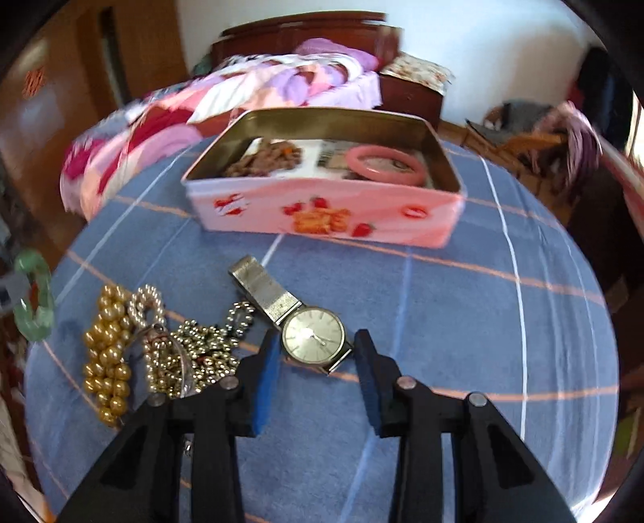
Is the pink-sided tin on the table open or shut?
Open, with no lid on
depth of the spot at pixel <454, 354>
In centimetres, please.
11 centimetres
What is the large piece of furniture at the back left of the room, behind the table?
It is a bed with colourful bedding.
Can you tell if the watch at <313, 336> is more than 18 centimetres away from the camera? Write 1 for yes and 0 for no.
0
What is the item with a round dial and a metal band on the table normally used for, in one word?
Timekeeping
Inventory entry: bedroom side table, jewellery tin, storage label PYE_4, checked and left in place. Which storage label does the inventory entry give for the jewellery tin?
The storage label is PYE_4.
